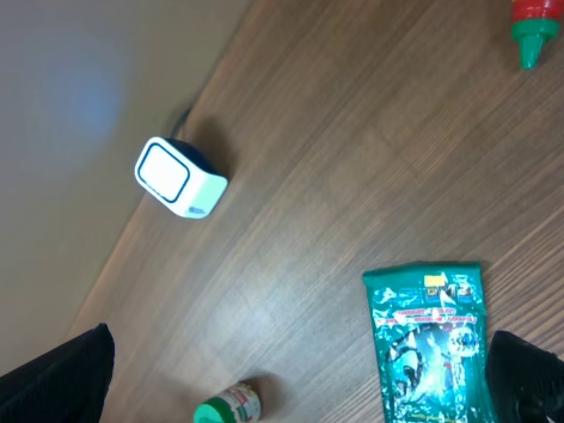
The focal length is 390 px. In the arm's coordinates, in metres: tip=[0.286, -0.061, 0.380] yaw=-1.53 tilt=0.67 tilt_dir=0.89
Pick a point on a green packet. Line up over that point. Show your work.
Green packet: at (424, 295)
Where the gripper would land: (482, 238)
Offset right in the image ≈ -0.061 m
Offset up in the image ≈ -0.070 m
Image right, in the arm's axes = (cos(yaw), sin(yaw)) = (cos(-1.53), sin(-1.53)) = (0.041, -0.999)
Image up, in the arm's axes = (-sin(yaw), cos(yaw)) = (0.999, 0.041)
Move = offset right × image right + offset up × image up = -0.061 × (0.041, -0.999) + (-0.070) × (0.999, 0.041) = (-0.072, 0.058) m
Goal = tip + move = (0.286, -0.061) + (-0.072, 0.058) = (0.214, -0.003) m
Length of the move = √((-0.072)² + 0.058²) = 0.092 m
Lined up before moving (within 0.02 m)? 0.092 ≥ 0.02, so no
